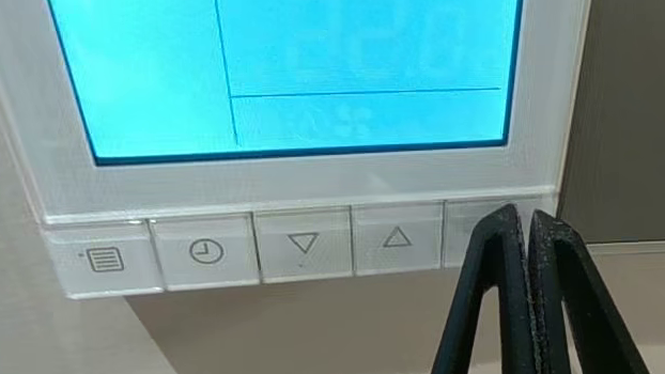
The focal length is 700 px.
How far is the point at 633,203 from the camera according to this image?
12.3 cm

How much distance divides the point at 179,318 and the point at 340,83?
6.9cm

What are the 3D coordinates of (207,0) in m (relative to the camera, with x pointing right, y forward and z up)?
(-0.016, 0.103, 0.025)

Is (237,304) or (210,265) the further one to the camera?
(237,304)

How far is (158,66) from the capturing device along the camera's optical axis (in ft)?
0.354

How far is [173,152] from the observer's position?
11.4 centimetres

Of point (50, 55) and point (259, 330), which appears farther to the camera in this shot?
point (259, 330)

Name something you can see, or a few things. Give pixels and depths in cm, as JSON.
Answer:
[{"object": "small pale grey buttons", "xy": [303, 246], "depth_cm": 12.3}]

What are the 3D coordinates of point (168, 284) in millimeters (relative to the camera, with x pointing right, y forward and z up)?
(-27, 126, -17)

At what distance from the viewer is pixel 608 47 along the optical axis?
0.358ft

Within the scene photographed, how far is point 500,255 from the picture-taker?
0.360ft

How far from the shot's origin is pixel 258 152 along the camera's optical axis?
115mm

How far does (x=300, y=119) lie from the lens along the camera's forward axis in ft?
0.368

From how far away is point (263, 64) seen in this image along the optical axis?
0.354 feet

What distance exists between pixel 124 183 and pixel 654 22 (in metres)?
0.088

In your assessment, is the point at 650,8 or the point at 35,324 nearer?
the point at 650,8

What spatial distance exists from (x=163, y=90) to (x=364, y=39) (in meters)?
0.030
